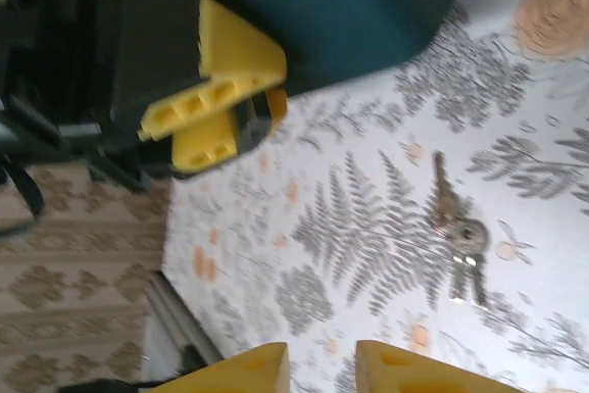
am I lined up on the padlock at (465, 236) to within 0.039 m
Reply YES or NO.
NO

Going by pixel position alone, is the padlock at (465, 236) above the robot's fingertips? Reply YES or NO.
YES

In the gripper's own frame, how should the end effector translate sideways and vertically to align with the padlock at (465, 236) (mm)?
right by 72, down by 22

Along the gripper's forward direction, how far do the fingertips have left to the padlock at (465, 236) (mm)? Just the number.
99

